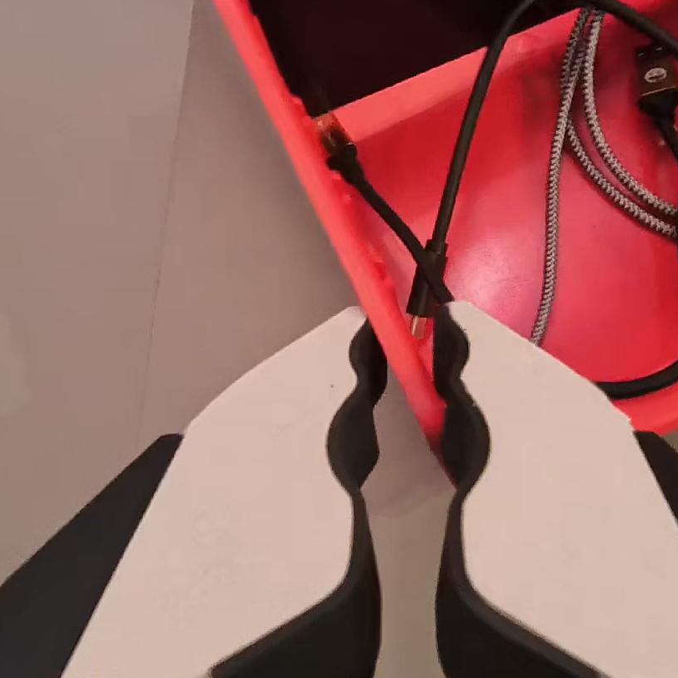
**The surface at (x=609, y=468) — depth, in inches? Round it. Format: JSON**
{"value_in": 3}

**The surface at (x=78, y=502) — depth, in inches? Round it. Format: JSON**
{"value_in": 11}

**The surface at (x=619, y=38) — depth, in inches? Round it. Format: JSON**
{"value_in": 9}

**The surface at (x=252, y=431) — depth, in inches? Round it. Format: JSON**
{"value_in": 4}

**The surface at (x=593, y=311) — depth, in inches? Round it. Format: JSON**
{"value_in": 8}

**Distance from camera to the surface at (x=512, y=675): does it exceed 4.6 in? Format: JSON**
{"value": false}

